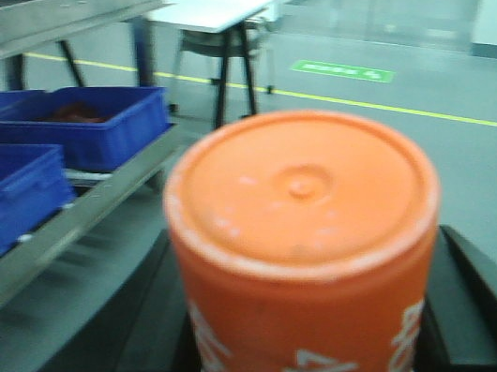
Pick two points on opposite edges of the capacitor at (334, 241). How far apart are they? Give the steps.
Real size ≈ 4.2 cm
Opposite edges: (172, 241), (434, 241)
Size in pixels = 434 - 172 = 262 px
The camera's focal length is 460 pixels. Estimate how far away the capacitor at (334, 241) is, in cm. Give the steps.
Distance = focal length * real size / size in pixels = 460 * 4.2 / 262 = 7.4 cm
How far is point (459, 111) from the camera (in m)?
2.760
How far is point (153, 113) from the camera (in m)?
1.641
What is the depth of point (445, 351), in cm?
7.3
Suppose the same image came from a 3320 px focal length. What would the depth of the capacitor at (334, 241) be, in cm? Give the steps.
Distance = focal length * real size / size in pixels = 3320 * 4.2 / 262 = 53.2 cm
